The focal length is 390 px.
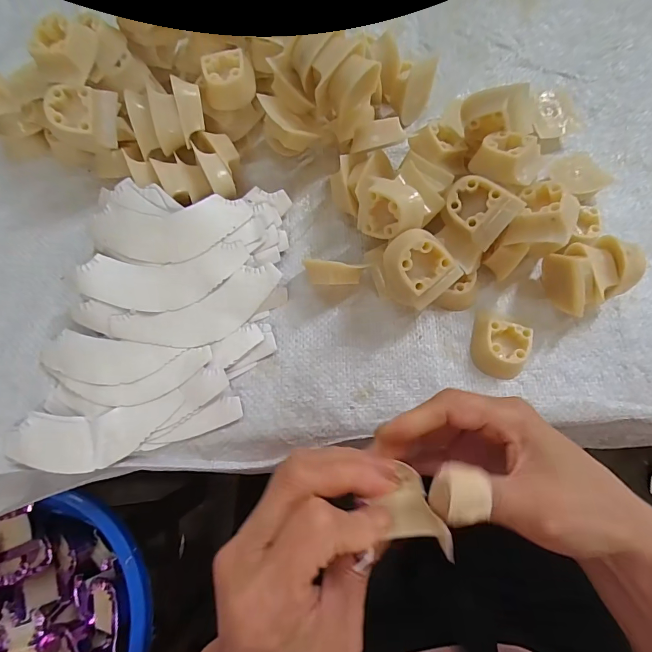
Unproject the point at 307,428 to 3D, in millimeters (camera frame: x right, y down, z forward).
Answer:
(-13, 69, 266)

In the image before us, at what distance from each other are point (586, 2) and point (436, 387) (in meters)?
0.422

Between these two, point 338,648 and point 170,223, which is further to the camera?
point 170,223

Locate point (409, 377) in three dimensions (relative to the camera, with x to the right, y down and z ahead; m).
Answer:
(0.058, 0.036, 0.275)

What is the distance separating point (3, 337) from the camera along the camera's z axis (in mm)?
283

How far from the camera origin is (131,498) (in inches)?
35.58

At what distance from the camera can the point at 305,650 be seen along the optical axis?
0.150 m

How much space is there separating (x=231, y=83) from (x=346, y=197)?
116mm

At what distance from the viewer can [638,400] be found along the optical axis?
26.7 cm

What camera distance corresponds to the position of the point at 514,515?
167mm

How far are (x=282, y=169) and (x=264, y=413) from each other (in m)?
0.199

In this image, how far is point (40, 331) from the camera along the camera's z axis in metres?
0.284

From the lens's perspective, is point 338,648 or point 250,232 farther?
point 250,232

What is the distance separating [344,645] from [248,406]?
0.478 ft

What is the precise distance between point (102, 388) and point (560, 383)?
31.3 cm

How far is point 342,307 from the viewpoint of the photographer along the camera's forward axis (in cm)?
29.1

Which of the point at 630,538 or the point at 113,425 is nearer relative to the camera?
the point at 630,538

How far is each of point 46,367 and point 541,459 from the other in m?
0.309

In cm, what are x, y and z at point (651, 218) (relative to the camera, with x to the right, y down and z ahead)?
(25.8, -8.5, 31.1)

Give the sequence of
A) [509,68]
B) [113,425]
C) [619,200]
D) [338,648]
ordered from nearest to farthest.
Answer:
1. [338,648]
2. [113,425]
3. [619,200]
4. [509,68]

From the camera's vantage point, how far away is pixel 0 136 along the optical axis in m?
0.327

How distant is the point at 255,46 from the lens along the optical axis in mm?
296

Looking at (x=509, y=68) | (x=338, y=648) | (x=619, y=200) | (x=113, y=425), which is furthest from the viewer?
(x=509, y=68)
